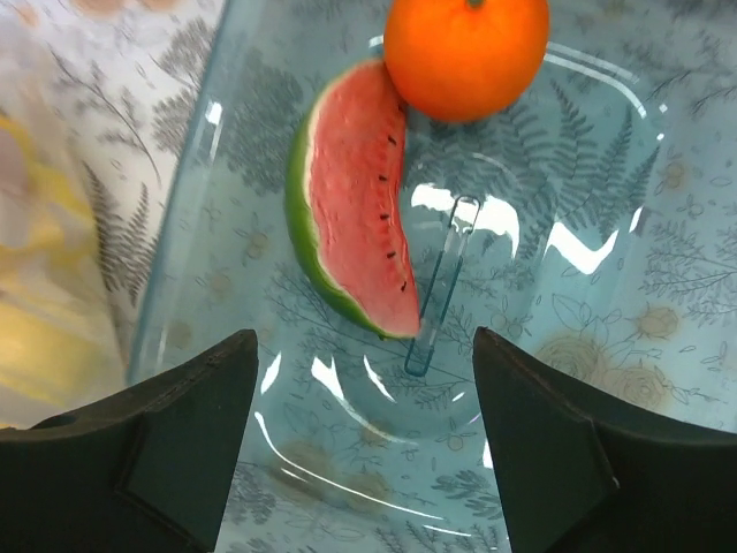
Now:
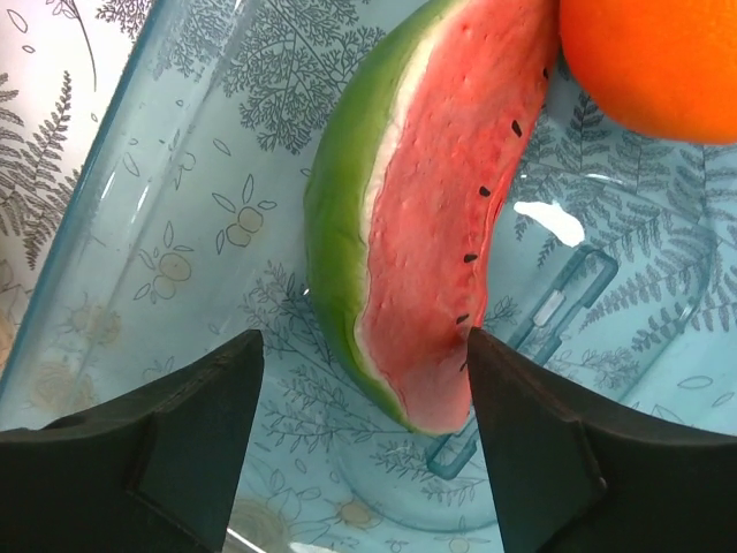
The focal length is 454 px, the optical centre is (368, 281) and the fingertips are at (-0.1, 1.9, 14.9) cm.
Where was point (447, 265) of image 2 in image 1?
[368, 220]
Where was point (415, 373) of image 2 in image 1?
[366, 287]
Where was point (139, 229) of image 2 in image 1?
[194, 264]
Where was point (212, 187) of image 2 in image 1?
[233, 226]
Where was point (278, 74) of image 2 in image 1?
[259, 153]
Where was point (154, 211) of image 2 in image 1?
[200, 250]
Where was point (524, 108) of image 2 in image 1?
[392, 128]
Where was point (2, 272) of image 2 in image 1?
[117, 313]
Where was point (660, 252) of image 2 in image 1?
[513, 191]
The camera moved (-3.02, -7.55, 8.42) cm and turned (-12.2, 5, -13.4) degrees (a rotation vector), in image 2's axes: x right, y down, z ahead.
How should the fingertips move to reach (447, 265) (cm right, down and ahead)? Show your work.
In image 1: (368, 220)
Lens distortion: small
Corrected for the turn = (368, 220) rotated by (12.2, -5, 13.4) degrees = (354, 115)
Disparity in y = 115 - 265 = -150 px
Pixels from centre = 115 - 281 = -166 px
Depth = (focal length × move down - pixels from centre × move ahead) / disparity = (454 × (-7.55) - (-166) × 8.42) / (-150) = (-3427.7 - (-1397.72)) / (-150) = -2029.98 / (-150) = 13.5 cm
Right of the camera = (x - centre x) × depth / focal length = (447 - 368) × 13.5 / 454 = 2.3 cm
Down from the camera = (y - centre y) × depth / focal length = (265 - 281) × 13.5 / 454 = -0.5 cm
From the fingertips = (right, down, depth) - fingertips = (2.3, -0.5, 13.5) - (-0.1, 1.9, 14.9) = (2.4, -2.4, -1.4) cm
Between the fingers? no
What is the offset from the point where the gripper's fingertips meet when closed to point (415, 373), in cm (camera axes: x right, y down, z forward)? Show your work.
In image 1: (366, 287)
Lens distortion: small
Corrected for the turn = (366, 287) rotated by (12.2, -5, 13.4) degrees = (336, 184)
Disparity in y = 184 - 373 = -189 px
Pixels from centre = 184 - 281 = -97 px
Depth = (focal length × move down - pixels from centre × move ahead) / disparity = (454 × (-7.55) - (-97) × 8.42) / (-189) = (-3427.7 - (-816.74)) / (-189) = -2610.96 / (-189) = 13.8 cm
Right of the camera = (x - centre x) × depth / focal length = (415 - 368) × 13.8 / 454 = 1.4 cm
Down from the camera = (y - centre y) × depth / focal length = (373 - 281) × 13.8 / 454 = 2.8 cm
From the fingertips = (right, down, depth) - fingertips = (1.4, 2.8, 13.8) - (-0.1, 1.9, 14.9) = (1.5, 0.9, -1.1) cm
Between the fingers? yes
